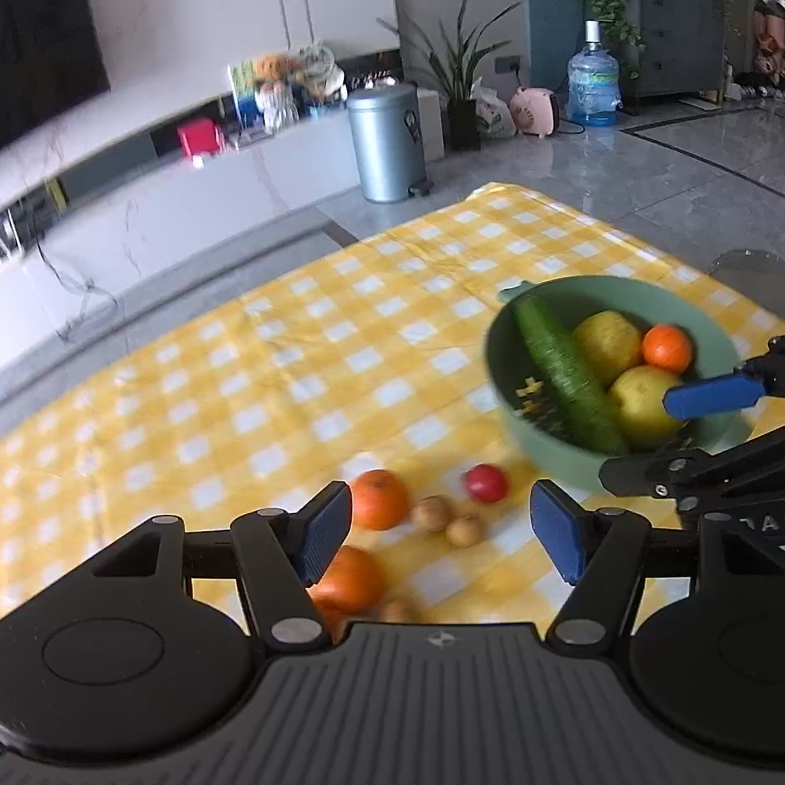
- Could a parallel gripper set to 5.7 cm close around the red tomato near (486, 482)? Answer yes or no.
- yes
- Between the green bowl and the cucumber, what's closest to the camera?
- the cucumber
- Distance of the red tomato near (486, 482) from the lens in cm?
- 33.6 cm
